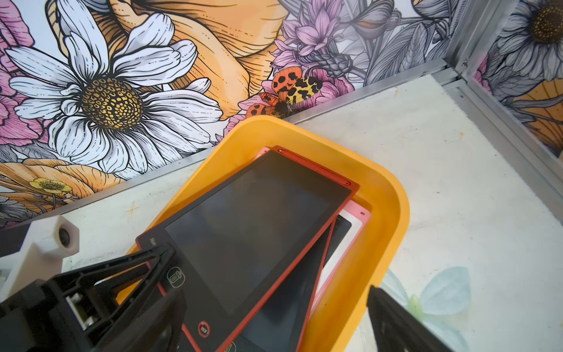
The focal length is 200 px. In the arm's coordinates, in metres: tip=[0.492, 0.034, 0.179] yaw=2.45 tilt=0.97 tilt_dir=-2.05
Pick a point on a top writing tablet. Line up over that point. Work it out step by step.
Top writing tablet: at (258, 219)
Spot straight below the gripper: (314, 294)
Gap right in the picture ≈ -0.051 m
Gap up in the picture ≈ 0.069 m
Picture right, in the arm's axes = (cos(yaw), sin(yaw)) = (cos(2.45), sin(2.45)) = (-0.770, 0.638)
Picture up, in the arm's axes = (-sin(yaw), cos(yaw)) = (-0.638, -0.770)
Move = gap right · picture right + gap up · picture up = -0.051 · (-0.770, 0.638) + 0.069 · (-0.638, -0.770) = (-0.005, -0.086) m
Target = tip + move = (0.492, 0.034) + (-0.005, -0.086) = (0.487, -0.052) m
Distance to move = √((-0.005)² + (-0.086)²) = 0.086 m
Already lined up (within 0.02 m)? 0.086 ≥ 0.02, so no
